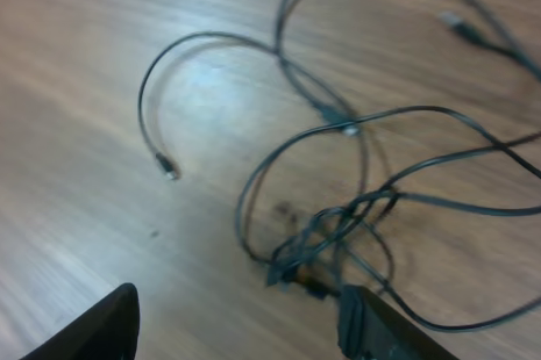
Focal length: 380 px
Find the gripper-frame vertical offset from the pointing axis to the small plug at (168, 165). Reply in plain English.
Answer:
It's 0.078 meters down.
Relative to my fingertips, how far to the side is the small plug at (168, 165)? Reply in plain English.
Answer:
My estimate is 0.075 meters to the left.
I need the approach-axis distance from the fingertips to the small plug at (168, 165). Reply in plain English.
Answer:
The small plug at (168, 165): 0.254 meters.
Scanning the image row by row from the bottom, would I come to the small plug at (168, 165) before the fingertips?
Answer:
No.
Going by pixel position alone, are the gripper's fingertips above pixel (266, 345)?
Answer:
Yes.
